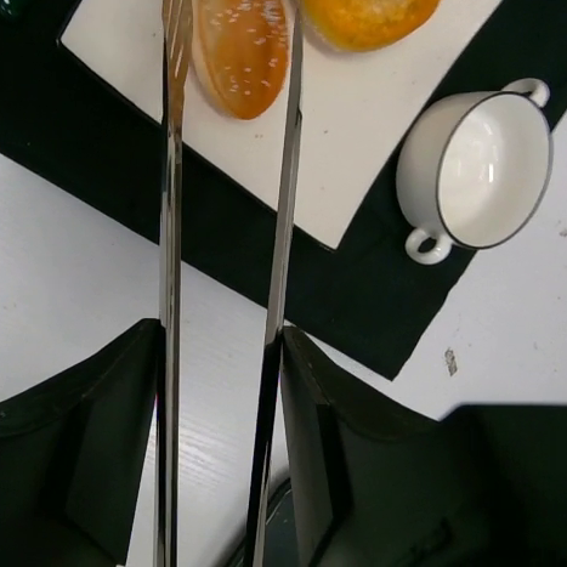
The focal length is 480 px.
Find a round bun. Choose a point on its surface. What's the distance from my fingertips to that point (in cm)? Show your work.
Where the fingertips would meet: at (217, 333), depth ≈ 14.9 cm
Round bun: at (241, 26), depth ≈ 24.5 cm
Ahead = object depth - fingertip depth = 24.5 - 14.9 = 9.6 cm
Right of the fingertips ≈ 0.8 cm
Down from the fingertips ≈ -14.8 cm
Distance = sqrt(ahead^2 + right^2 + down^2) = sqrt(9.6^2 + 0.8^2 + (-14.8)^2) = 17.7 cm
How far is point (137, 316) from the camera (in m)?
0.32
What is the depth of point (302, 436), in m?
0.09
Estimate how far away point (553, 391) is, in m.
0.52
